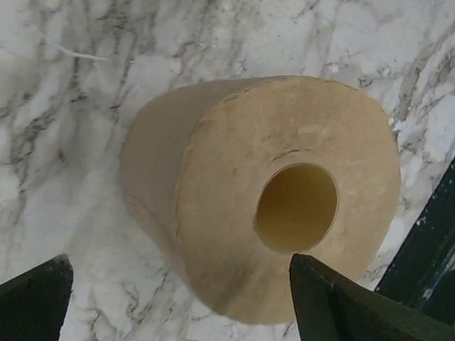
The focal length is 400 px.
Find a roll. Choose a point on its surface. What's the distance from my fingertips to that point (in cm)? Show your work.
Where the fingertips would meet: pixel (181, 264), depth ≈ 14.9 cm
Roll: pixel (249, 174), depth ≈ 15.4 cm
Ahead = object depth − fingertip depth = 15.4 − 14.9 = 0.5 cm
Right of the fingertips ≈ 2.6 cm
Down from the fingertips ≈ -3.4 cm
Distance = √(ahead² + right² + down²) = √(0.5² + 2.6² + (-3.4)²) = 4.3 cm
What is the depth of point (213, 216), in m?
0.154
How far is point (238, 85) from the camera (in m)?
0.157
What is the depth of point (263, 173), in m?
0.156
